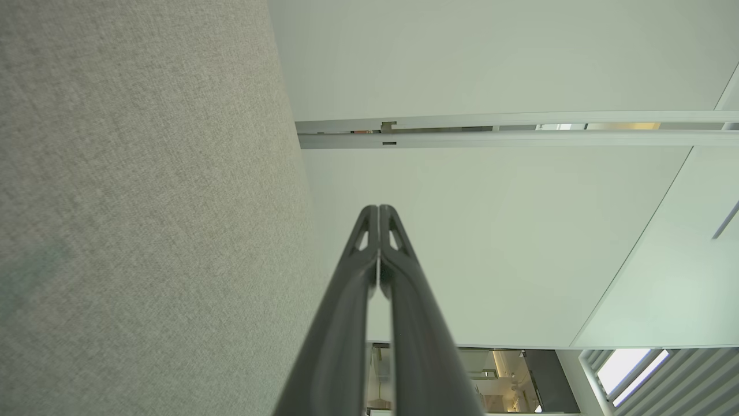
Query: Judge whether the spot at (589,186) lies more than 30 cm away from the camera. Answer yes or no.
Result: yes
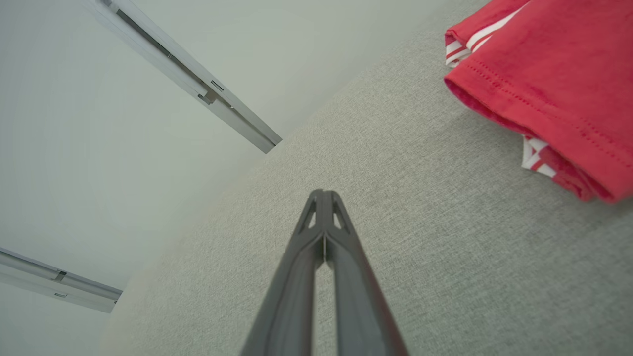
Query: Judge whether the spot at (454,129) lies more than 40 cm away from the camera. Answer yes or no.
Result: no
